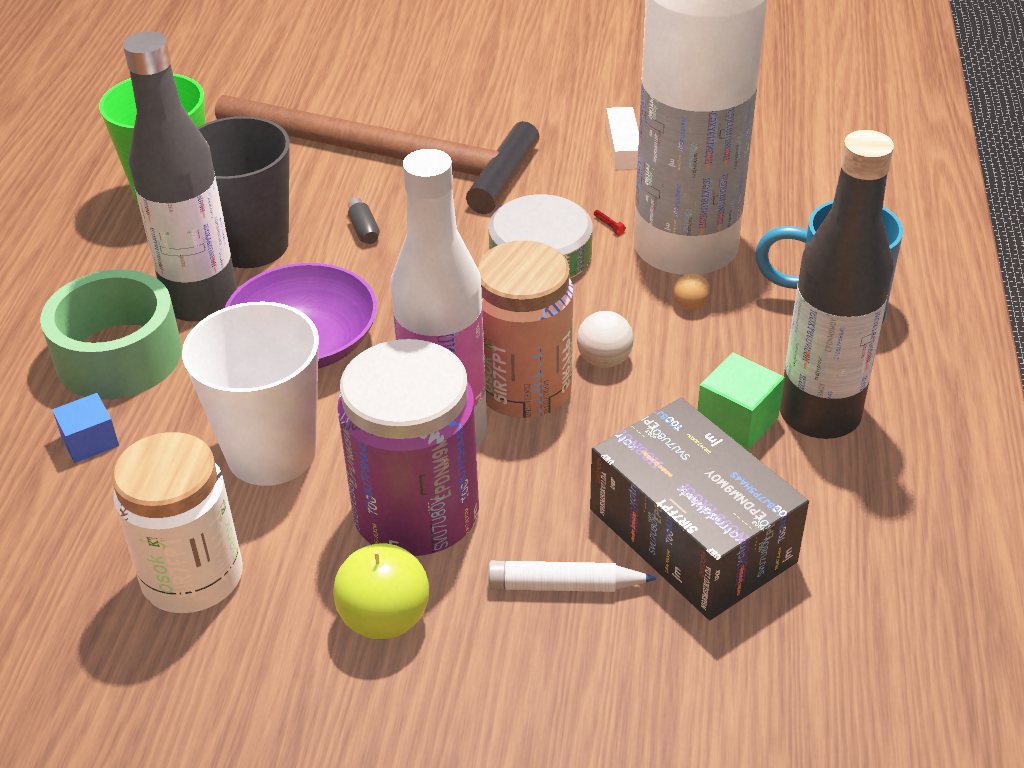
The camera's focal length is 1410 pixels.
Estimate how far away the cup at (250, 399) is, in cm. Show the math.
True size: about 12.6 cm
Edges: (250, 302), (250, 483)
Size in pixels = 483 - 302 = 181 px
Distance from the camera = focal length * true size / size in pixels = 1410 * 12.6 / 181 = 98.2 cm
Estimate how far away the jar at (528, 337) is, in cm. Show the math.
True size: about 12.9 cm
Edges: (522, 240), (534, 416)
Size in pixels = sqrt((534 - 522)^2 + (416 - 240)^2) = 176 px
Distance from the camera = focal length * true size / size in pixels = 1410 * 12.9 / 176 = 103.3 cm
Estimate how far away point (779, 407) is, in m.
1.019
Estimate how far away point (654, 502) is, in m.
0.889
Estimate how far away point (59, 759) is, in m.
0.832
